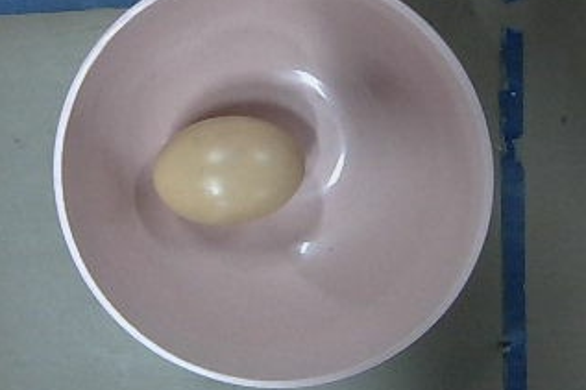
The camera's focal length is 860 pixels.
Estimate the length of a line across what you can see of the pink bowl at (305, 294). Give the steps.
Actual size ≈ 14.7 cm
Opposite edges: (54, 173), (492, 173)
Apparent size = 492 - 54 = 438 px
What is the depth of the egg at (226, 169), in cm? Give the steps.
Actual size ≈ 5.7 cm
Opposite edges: (154, 179), (303, 160)
Apparent size = sqrt((303 - 154)^2 + (179 - 160)^2) = 150 px
Distance = focal length * actual size / apparent size = 860 * 5.7 / 150 = 32.7 cm
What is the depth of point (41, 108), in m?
0.354
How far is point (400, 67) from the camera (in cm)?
31.1
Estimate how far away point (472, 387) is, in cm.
37.1
